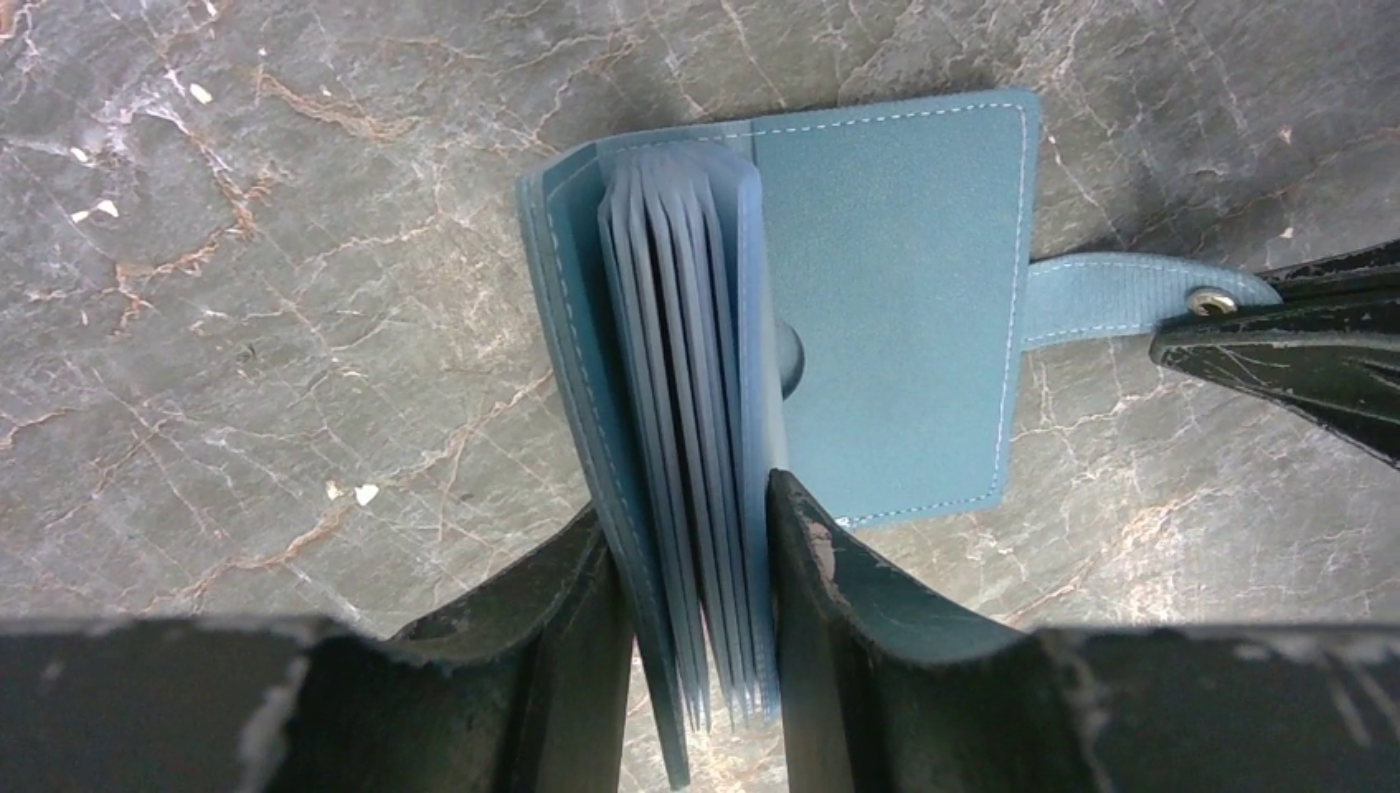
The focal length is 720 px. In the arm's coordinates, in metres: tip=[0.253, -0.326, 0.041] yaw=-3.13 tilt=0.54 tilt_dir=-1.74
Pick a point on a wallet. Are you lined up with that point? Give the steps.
Wallet: pixel (799, 301)
Spot straight below the gripper: (702, 487)
Gap right in the picture ≈ 0.025 m
Gap up in the picture ≈ 0.034 m
Picture right, in the arm's axes = (cos(yaw), sin(yaw)) = (cos(-3.13), sin(-3.13)) = (-1.000, -0.012)
Picture up, in the arm's axes = (-sin(yaw), cos(yaw)) = (0.012, -1.000)
Move = gap right · picture right + gap up · picture up = 0.025 · (-1.000, -0.012) + 0.034 · (0.012, -1.000) = (-0.025, -0.034) m
New position = tip + move = (0.253, -0.326) + (-0.025, -0.034) = (0.228, -0.360) m
Distance to move = √((-0.025)² + (-0.034)²) = 0.042 m
Lined up (within 0.02 m)? 0.042 ≥ 0.02, so no
